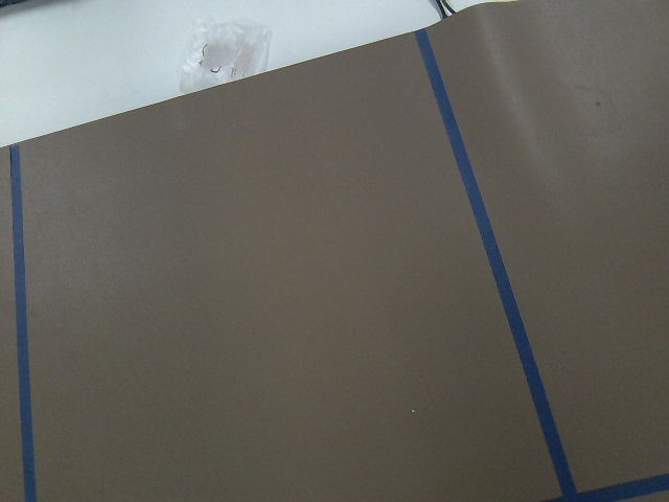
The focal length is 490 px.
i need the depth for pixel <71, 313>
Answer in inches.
16.6 in

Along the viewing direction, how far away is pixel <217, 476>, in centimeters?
37.3 cm

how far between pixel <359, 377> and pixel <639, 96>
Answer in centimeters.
32.5 cm

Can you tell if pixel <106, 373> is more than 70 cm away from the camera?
no

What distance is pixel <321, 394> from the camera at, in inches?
14.8 in

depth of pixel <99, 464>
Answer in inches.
15.2 in

